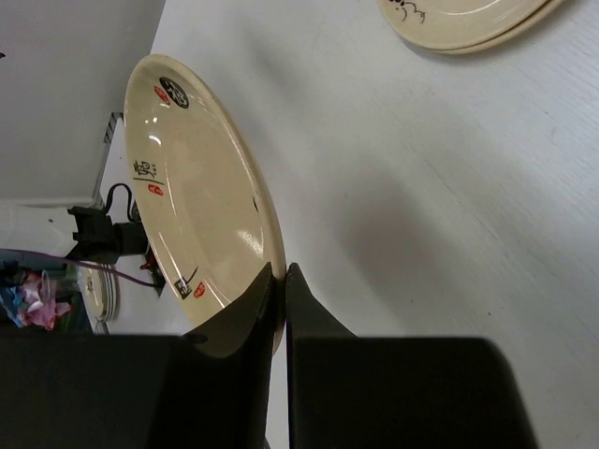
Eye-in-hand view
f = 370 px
Q: Could you estimate how far pixel (x=241, y=244) is from the camera? No need to be exact.
A: 187 millimetres.
Q: Could you estimate how far pixel (x=234, y=127) is from the camera? No need to be exact.
A: 124 millimetres.
Q: Could you estimate how far pixel (x=394, y=186) is from the camera? No need to be exact.
A: 316 millimetres.
Q: Could you estimate how far pixel (x=63, y=226) is from the camera? No need to be exact.
A: 553 millimetres.
Q: Could you estimate how far pixel (x=375, y=34) is from the camera? No need to be exact.
A: 322 millimetres.
Q: Could you estimate how far pixel (x=140, y=295) is from the camera? No need to be exact.
A: 759 millimetres.
Q: How far is pixel (x=140, y=295) located from pixel (x=234, y=127)? No need to be exact.
A: 726 millimetres.
